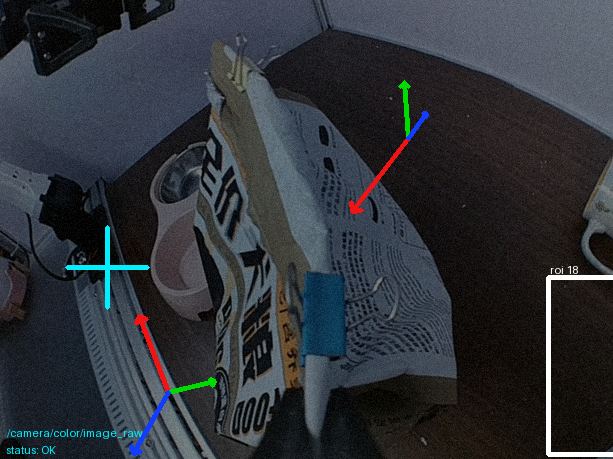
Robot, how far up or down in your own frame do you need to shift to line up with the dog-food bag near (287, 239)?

up by 3.9 cm

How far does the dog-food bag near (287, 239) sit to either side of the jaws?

left by 1.0 cm

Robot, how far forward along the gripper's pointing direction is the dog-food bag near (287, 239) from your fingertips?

3.6 cm

